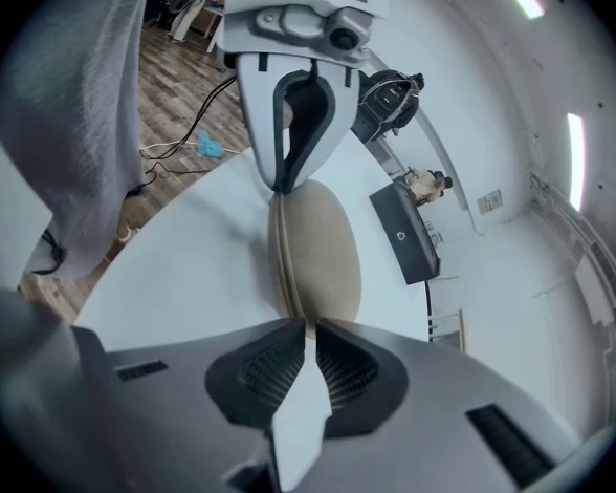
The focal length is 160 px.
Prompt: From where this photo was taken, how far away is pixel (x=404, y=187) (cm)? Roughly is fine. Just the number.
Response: 40

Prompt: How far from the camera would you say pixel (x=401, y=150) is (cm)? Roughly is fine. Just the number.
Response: 225

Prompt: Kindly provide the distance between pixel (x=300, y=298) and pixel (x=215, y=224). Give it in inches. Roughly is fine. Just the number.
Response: 4

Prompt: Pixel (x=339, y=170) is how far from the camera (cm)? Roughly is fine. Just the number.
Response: 33

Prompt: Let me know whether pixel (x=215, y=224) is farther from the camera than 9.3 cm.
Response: yes

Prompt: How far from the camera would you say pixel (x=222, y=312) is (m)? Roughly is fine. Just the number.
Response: 0.11

